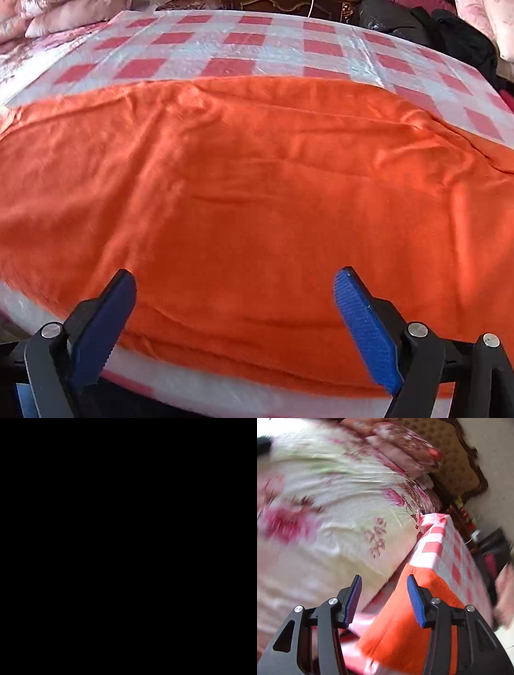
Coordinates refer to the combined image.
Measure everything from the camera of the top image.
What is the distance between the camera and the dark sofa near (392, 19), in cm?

The dark sofa near (392, 19) has a depth from the camera of 58.3 centimeters.

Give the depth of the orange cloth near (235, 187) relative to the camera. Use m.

From the lens, the orange cloth near (235, 187) is about 0.180 meters away.

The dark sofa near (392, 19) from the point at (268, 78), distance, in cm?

The distance from the dark sofa near (392, 19) to the point at (268, 78) is 64.2 centimeters.

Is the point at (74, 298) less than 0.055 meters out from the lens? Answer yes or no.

No.

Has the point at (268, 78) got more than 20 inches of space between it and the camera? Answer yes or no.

No.

